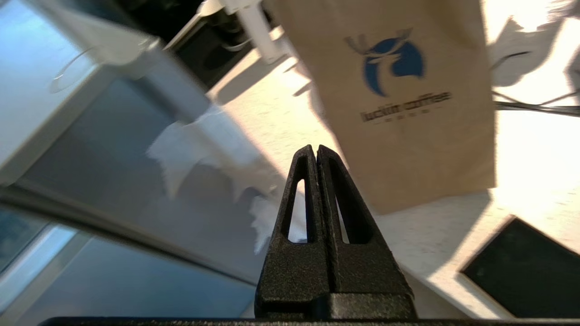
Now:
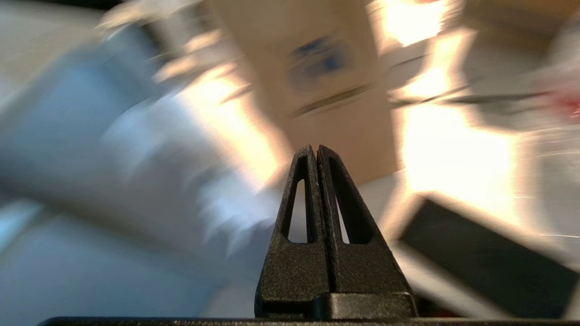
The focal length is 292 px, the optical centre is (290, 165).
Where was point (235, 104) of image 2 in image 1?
[302, 99]
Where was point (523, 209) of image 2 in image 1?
out of view
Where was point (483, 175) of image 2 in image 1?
out of view
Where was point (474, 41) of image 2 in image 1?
out of view
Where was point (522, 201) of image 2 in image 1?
out of view
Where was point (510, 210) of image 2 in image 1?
out of view
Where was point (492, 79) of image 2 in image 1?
out of view
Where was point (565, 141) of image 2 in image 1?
out of view
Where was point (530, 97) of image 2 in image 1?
out of view
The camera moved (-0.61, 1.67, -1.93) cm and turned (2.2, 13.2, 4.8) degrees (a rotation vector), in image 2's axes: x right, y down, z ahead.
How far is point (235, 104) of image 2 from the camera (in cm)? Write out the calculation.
Same point in image 1: (302, 99)
Lens distortion: small
Corrected for the turn = (302, 99) rotated by (-2.2, -13.2, -4.8) degrees = (229, 112)
Parallax in y = 112 - 104 = 8 px, too small to triangulate
Depth by eye ~ 50.4 cm
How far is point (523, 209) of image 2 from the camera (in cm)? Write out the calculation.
Same point in image 1: out of view, so can't triangulate
Depth by eye ~ 31.5 cm
